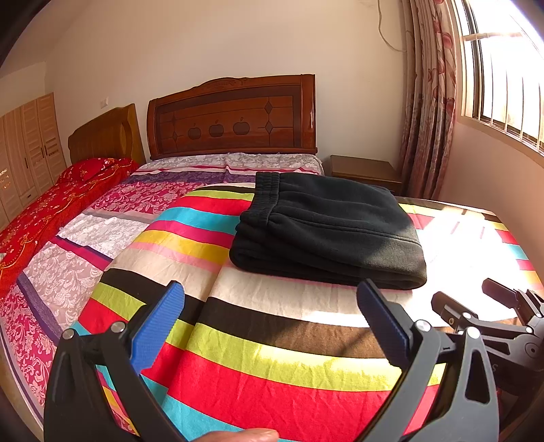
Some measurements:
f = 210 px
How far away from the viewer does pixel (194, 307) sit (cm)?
28.9
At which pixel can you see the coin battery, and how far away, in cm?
Not in view.
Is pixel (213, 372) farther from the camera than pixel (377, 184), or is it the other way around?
pixel (377, 184)
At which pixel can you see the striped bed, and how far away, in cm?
(272, 367), 20.1 cm
